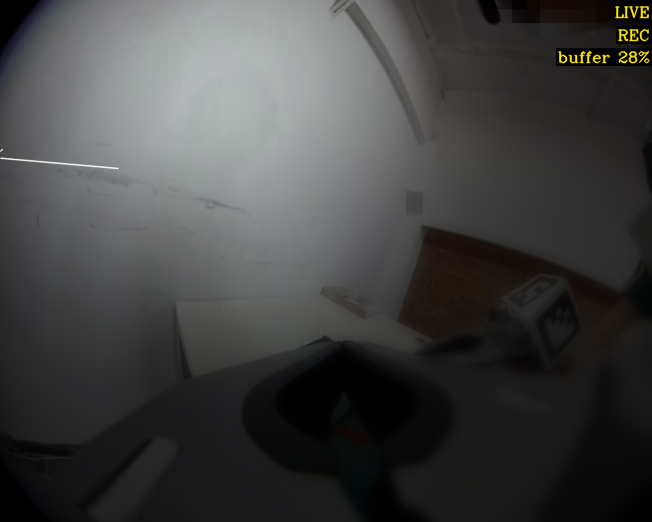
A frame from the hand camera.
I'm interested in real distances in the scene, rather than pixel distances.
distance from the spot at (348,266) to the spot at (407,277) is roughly eighty-two centimetres
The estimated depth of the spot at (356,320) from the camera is sixty-eight centimetres.
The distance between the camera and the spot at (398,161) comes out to one hundred seven centimetres.
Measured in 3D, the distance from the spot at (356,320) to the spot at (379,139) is ninety-seven centimetres.
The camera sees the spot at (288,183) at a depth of fifty-six centimetres.
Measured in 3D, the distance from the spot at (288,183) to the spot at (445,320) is one hundred sixty-two centimetres.
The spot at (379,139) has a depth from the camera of eighty-four centimetres.
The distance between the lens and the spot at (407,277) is one hundred fifty-one centimetres.
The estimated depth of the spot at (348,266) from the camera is ninety-nine centimetres.
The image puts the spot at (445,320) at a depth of one hundred thirty-one centimetres.
